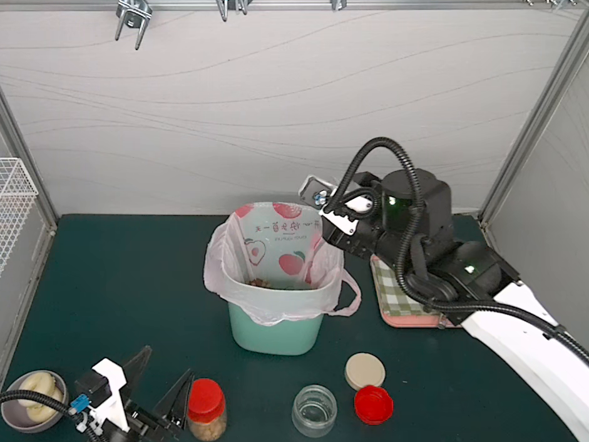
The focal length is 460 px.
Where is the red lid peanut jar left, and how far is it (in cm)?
(205, 409), 77.0 cm
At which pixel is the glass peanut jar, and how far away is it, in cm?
(315, 407), 90.4 cm
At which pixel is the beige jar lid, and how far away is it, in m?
(363, 369), 0.942 m
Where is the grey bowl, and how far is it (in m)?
(17, 416), 0.854 m
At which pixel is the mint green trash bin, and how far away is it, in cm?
(299, 335), 93.3 cm
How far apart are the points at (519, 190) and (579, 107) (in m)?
0.245
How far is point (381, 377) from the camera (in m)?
0.924
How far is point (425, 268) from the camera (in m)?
0.508
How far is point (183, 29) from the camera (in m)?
0.884
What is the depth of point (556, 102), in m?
0.989
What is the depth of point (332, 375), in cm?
96.0
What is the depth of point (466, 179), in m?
1.193
